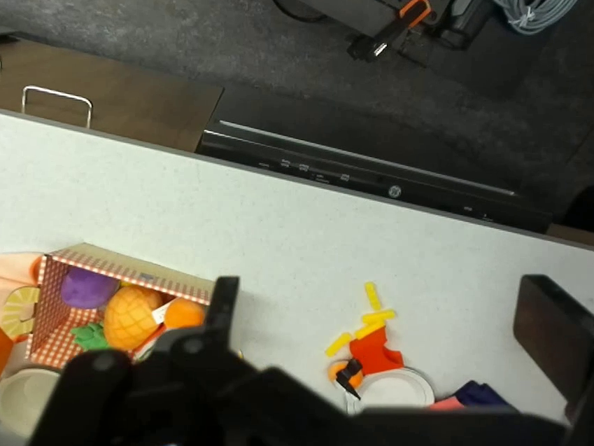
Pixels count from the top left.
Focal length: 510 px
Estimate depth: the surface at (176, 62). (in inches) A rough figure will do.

60

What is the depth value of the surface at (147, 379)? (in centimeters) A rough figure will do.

11

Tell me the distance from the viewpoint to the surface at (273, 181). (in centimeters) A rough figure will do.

75

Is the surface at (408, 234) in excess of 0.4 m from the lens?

Yes

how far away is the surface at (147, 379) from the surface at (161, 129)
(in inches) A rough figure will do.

32

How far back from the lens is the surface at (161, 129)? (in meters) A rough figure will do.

0.86

